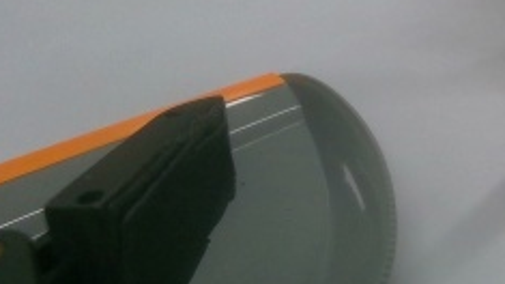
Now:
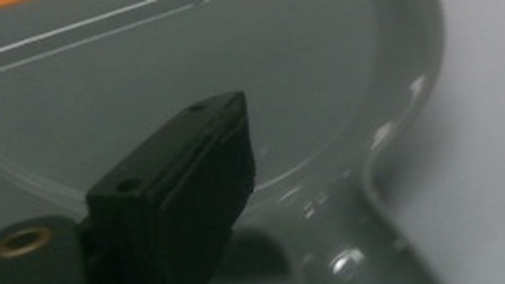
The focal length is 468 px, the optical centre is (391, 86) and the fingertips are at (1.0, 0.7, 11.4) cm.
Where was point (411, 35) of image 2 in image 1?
[364, 202]
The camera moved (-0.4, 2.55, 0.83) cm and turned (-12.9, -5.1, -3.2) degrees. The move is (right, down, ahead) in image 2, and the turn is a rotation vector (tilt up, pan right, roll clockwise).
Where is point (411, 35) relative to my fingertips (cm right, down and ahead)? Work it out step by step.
Same point in image 1: (364, 202)
Lens distortion: small
Corrected for the turn = (364, 202) rotated by (12.9, 5.1, 3.2) degrees = (403, 94)
Parallax in y = 94 − 35 = 59 px
Pixels from centre = 94 − 86 = 8 px
Depth = (focal length × move down − pixels from centre × move ahead) ÷ parallax = (468 × 2.55 − 8 × 0.83) ÷ 59 = (1193.4 − 6.64) ÷ 59 = 1186.76 ÷ 59 = 20.1 cm
Right of the camera = (x − centre x) × depth ÷ focal length = (411 − 391) × 20.1 ÷ 468 = 0.9 cm
Down from the camera = (y − centre y) × depth ÷ focal length = (35 − 86) × 20.1 ÷ 468 = -2.2 cm
From the fingertips = (right, down, depth) − fingertips = (0.9, -2.2, 20.1) − (1.0, 0.7, 11.4) = (-0.1, -2.9, 8.7) cm
Would closing now pinch that exact spot? no
